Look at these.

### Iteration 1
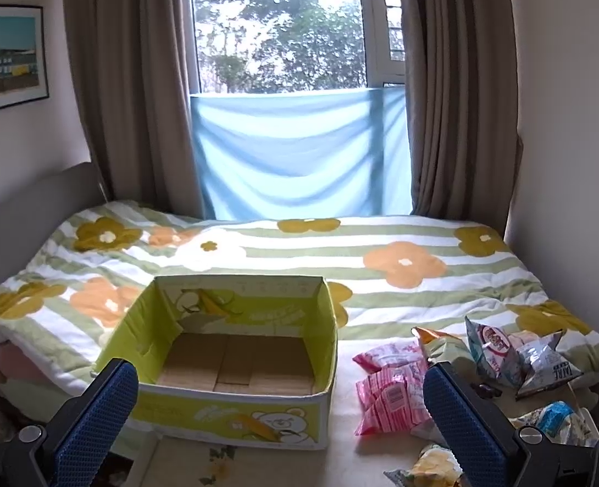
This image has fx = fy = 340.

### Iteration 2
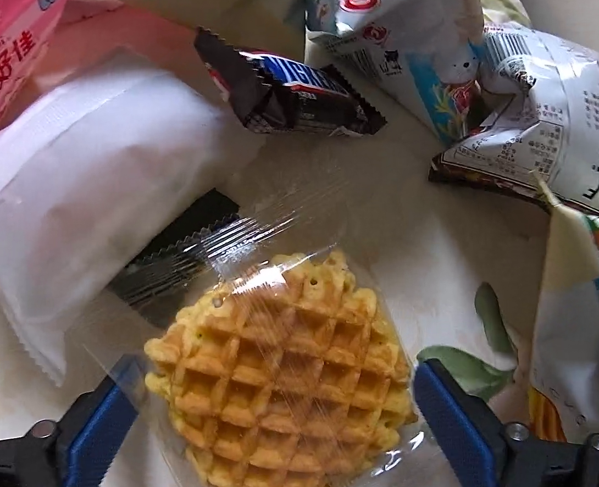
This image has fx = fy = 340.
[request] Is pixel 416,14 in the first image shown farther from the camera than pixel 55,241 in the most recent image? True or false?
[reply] true
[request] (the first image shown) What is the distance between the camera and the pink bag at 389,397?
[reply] about 0.444 meters
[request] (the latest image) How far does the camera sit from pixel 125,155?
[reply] about 0.102 meters
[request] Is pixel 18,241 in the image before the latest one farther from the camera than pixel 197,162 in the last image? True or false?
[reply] true
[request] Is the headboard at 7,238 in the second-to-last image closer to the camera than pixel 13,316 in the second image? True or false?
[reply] false
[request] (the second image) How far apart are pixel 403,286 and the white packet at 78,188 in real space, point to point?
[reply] about 0.117 meters
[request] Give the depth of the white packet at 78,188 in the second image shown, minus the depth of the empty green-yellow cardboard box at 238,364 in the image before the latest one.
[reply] -0.486 meters
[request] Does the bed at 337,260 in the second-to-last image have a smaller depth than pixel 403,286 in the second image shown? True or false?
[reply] false
